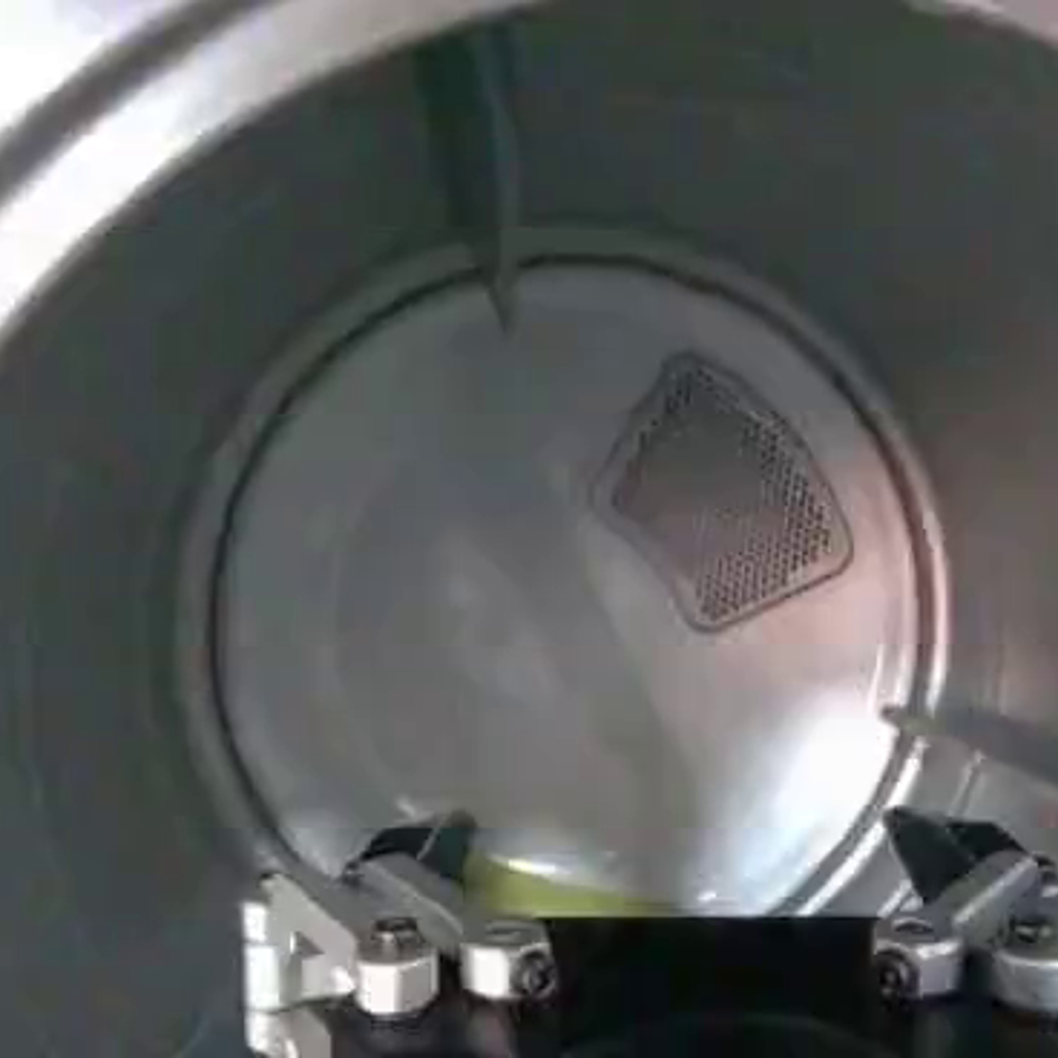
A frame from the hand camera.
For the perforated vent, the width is 211 mm.
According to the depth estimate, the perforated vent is 815 mm from the camera.
